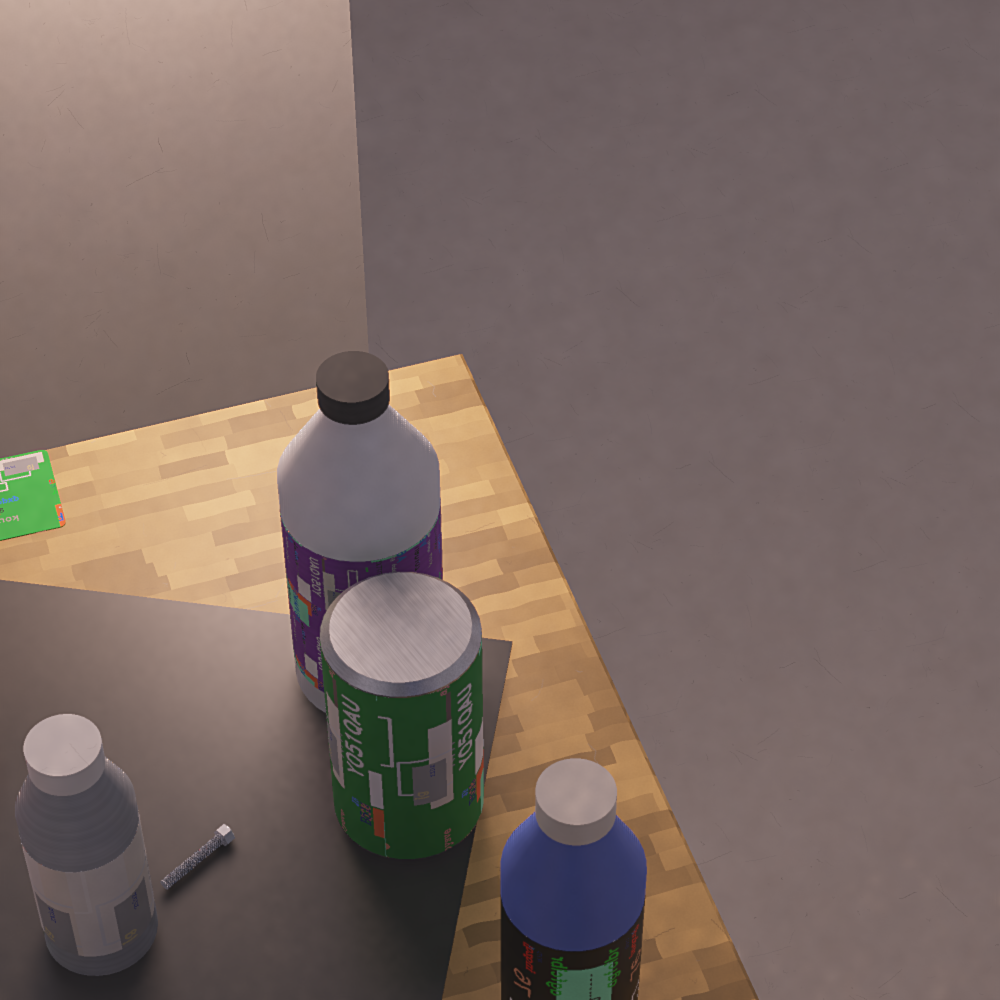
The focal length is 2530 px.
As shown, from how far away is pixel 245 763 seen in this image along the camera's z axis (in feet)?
3.714

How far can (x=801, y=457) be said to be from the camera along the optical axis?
2.533 metres

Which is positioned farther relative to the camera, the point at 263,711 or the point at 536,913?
the point at 263,711

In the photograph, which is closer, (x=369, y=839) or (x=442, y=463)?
(x=369, y=839)

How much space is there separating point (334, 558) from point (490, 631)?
0.141 m

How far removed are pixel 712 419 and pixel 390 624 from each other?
156.9 centimetres

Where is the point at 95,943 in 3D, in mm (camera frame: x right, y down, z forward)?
(-166, 182, 1040)

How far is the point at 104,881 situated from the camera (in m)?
1.011

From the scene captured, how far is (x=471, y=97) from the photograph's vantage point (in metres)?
2.923

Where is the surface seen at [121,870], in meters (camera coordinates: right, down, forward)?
(-0.152, 0.149, 1.014)

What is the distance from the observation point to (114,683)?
1163 millimetres

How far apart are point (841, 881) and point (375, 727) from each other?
4.065 feet

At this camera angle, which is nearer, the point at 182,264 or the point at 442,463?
the point at 442,463

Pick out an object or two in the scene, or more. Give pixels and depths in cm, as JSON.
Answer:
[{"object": "bottle", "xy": [84, 849], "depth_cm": 99.2}]

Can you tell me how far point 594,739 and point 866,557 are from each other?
4.392 ft

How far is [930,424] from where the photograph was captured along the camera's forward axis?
8.413 feet

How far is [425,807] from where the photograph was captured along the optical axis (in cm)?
106.5

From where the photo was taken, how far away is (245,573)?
3.969ft
